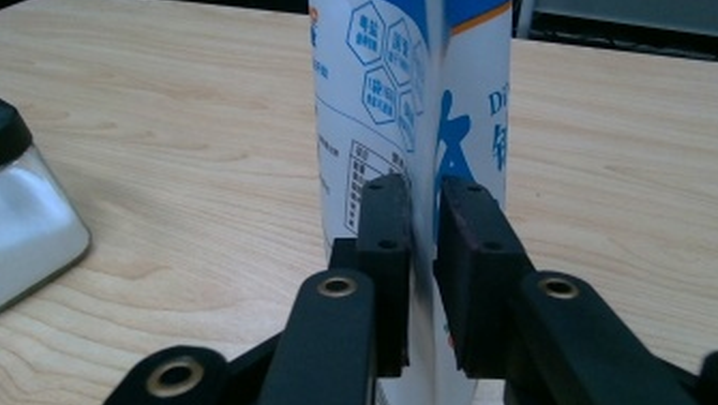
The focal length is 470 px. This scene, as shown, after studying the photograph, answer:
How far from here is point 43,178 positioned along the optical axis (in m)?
0.23

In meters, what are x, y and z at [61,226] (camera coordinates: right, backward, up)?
(-0.146, -0.236, -0.012)

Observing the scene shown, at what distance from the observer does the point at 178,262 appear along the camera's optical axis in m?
0.24

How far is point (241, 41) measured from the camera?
0.45 metres

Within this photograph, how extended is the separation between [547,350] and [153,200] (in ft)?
0.89

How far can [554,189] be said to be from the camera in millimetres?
262

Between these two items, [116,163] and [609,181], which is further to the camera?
[116,163]

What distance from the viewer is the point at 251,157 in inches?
12.19

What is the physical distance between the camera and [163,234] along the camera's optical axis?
0.859 feet

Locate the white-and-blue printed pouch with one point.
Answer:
(412, 103)

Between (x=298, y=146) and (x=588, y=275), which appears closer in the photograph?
(x=588, y=275)

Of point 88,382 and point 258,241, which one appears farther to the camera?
point 258,241

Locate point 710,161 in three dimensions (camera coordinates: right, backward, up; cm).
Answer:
(21.3, -27.0, 2.5)

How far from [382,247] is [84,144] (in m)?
0.33

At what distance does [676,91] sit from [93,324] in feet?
1.31

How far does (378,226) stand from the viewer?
0.08m

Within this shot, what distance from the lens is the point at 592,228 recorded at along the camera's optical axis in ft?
0.78

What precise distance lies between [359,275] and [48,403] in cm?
18.6
